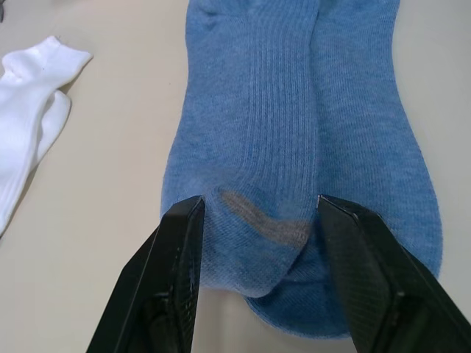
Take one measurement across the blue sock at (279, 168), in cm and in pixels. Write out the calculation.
Real span ≈ 10.1 cm
Opposite edges: (167, 168), (425, 168)
Apparent span = 425 - 167 = 258 px
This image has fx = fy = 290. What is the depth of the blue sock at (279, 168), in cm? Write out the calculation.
Distance = focal length · real span / apparent span = 290 · 10.1 / 258 = 11.4 cm
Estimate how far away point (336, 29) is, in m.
0.14
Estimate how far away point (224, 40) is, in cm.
15.2
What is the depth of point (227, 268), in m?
0.09
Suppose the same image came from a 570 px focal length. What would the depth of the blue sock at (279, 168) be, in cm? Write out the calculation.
Distance = focal length · real span / apparent span = 570 · 10.1 / 258 = 22.3 cm
